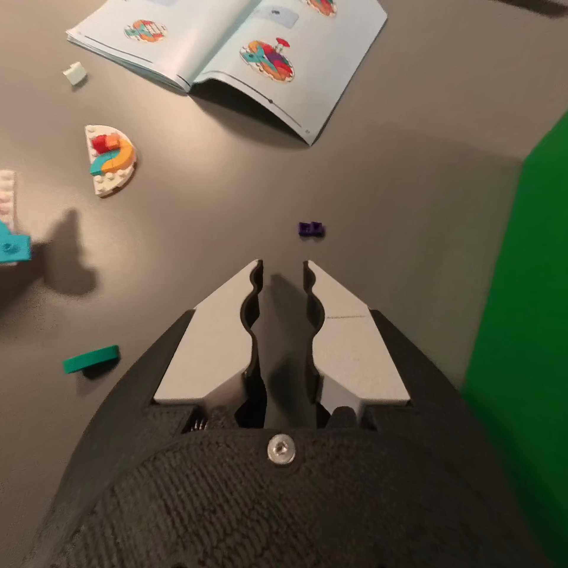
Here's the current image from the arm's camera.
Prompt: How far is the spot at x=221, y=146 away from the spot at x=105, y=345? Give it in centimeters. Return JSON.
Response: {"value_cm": 16.4}

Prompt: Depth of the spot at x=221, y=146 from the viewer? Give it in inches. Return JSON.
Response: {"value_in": 7.4}

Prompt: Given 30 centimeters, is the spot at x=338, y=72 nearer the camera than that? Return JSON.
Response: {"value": true}

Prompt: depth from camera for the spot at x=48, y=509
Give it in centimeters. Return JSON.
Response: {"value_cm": 12.7}

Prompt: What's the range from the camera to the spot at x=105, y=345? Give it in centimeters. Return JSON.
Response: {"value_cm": 14.9}

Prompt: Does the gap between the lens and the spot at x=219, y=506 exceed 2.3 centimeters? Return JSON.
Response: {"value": true}

